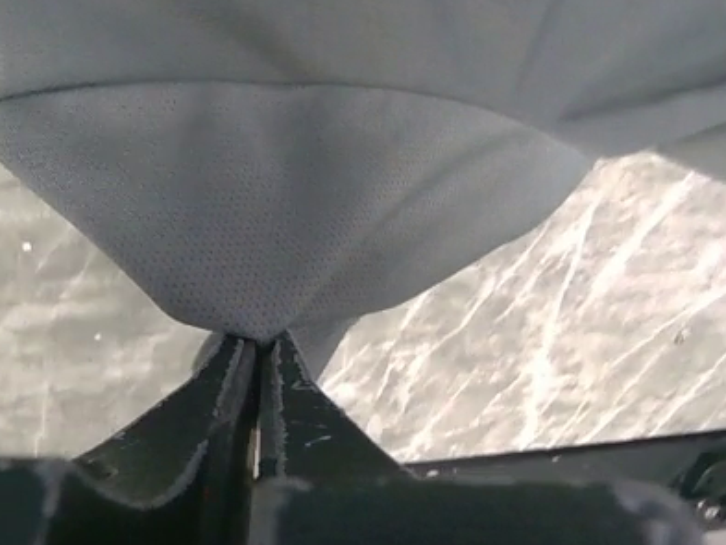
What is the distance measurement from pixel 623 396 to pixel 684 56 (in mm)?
201

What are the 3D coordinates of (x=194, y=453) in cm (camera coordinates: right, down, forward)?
(-1.9, 2.0, 8.1)

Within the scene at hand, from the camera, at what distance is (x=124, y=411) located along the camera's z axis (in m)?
0.275

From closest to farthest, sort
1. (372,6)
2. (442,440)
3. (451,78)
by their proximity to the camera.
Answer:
(372,6) < (451,78) < (442,440)

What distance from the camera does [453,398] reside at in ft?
1.143

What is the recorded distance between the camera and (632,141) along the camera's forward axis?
0.278m

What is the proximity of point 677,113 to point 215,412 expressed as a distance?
23.6 cm

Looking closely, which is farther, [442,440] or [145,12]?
[442,440]

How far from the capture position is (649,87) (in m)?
0.267

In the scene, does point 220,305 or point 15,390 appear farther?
point 15,390

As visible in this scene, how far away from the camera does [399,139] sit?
0.721 ft

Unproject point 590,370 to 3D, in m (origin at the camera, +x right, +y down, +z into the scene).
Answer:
(0.114, 0.049, 0.379)

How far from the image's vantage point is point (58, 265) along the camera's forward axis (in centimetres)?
23.2

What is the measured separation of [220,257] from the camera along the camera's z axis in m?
0.164

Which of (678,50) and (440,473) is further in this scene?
(440,473)

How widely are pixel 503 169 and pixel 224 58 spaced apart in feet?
0.335

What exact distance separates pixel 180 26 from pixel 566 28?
12.5 cm

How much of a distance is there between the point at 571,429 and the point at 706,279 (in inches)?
4.06

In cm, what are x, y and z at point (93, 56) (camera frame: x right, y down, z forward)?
(-7.1, -5.7, 18.2)

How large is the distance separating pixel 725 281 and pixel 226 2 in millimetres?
301

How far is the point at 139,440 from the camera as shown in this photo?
0.277 ft

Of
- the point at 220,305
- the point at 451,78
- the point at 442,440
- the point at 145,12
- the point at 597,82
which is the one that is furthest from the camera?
the point at 442,440

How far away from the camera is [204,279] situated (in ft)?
0.520
